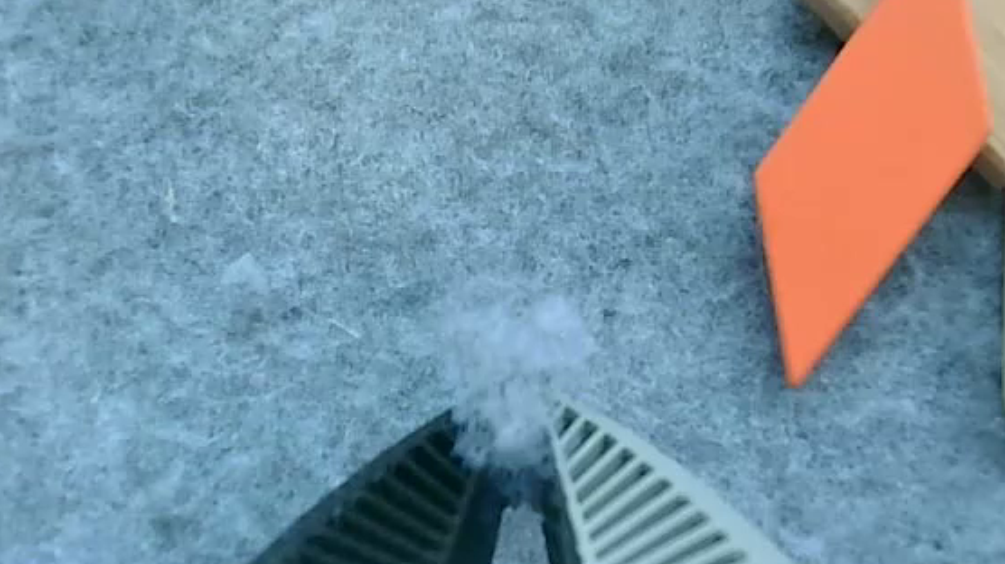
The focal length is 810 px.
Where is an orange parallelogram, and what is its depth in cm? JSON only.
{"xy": [892, 127], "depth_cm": 11.3}
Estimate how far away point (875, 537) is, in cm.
12.3
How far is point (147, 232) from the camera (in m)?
0.138
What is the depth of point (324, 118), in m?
0.138
